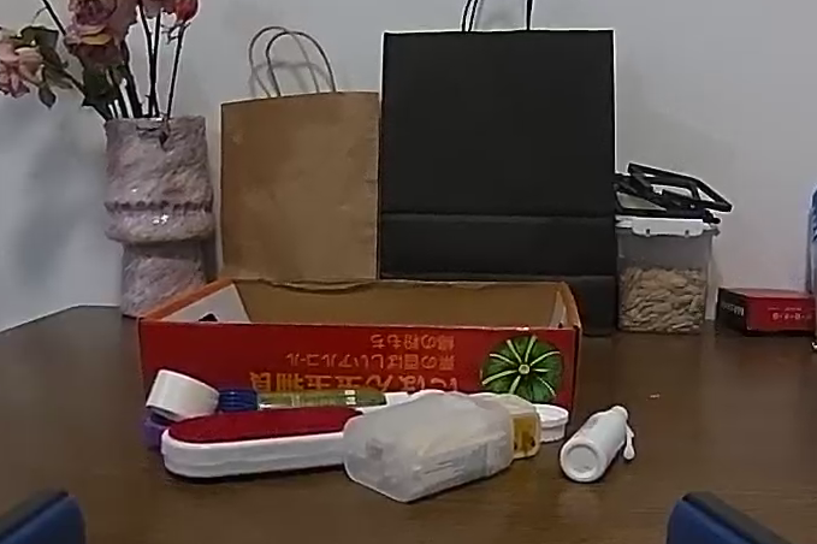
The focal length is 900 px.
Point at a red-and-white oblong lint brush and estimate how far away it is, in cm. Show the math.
Position in the image: (255, 443)
Edges: (159, 450), (342, 433)
Apparent size = √((342 - 159)² + (450 - 433)²) = 184 px
Actual size ≈ 11.3 cm
Distance = focal length · actual size / apparent size = 900 · 11.3 / 184 = 55.3 cm
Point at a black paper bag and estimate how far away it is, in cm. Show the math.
Position in the image: (497, 153)
Edges: (376, 176), (620, 181)
Apparent size = √((620 - 376)² + (181 - 176)²) = 244 px
Actual size ≈ 26.6 cm
Distance = focal length · actual size / apparent size = 900 · 26.6 / 244 = 98.1 cm
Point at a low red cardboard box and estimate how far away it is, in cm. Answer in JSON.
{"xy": [363, 359], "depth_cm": 65.2}
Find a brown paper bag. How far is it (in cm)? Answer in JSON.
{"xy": [299, 189], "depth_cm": 105.0}
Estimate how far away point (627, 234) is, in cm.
94.0
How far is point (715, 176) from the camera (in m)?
1.014
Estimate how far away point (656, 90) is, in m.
1.014
